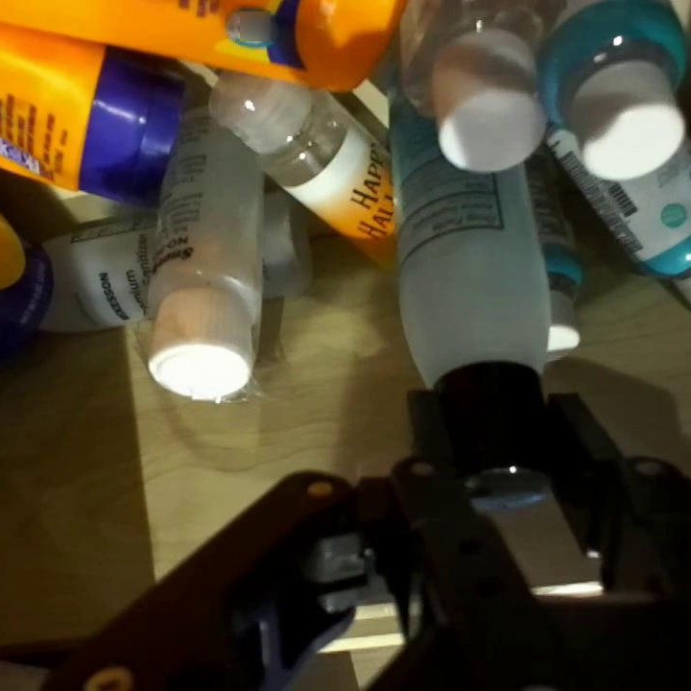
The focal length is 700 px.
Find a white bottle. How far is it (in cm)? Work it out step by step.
Position in the image: (473, 283)
Opposite edges: (398, 239), (538, 231)
Size in the image = sqrt((538 - 398)**2 + (239 - 231)**2) = 140 px
Physical size ~ 3.5 cm
Distance = focal length * physical size / size in the image = 700 * 3.5 / 140 = 17.5 cm
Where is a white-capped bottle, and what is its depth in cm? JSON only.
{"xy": [204, 278], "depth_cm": 20.2}
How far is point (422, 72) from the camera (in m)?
0.162
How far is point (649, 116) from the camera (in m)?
0.153
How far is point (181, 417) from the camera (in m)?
0.265
